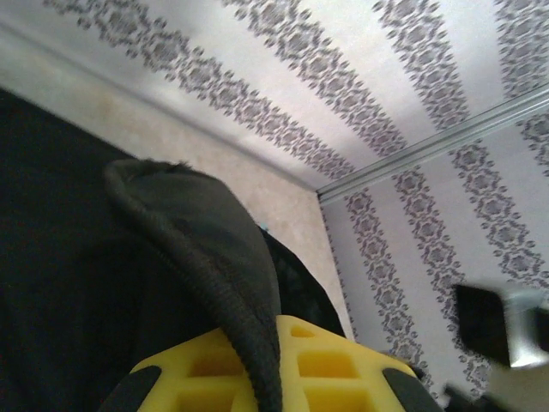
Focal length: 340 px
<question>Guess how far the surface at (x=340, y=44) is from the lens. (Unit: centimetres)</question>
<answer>Roughly 47.6 cm.</answer>
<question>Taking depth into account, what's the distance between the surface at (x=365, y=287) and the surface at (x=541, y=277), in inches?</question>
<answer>Roughly 13.4 in.</answer>
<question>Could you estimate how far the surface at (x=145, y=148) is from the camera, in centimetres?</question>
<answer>Roughly 43.8 cm.</answer>
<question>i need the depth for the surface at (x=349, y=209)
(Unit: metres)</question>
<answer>Roughly 0.881 m.</answer>
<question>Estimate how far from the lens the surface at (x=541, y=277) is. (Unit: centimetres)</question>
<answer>Roughly 62.2 cm.</answer>
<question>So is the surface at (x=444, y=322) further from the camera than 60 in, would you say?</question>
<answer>No.</answer>
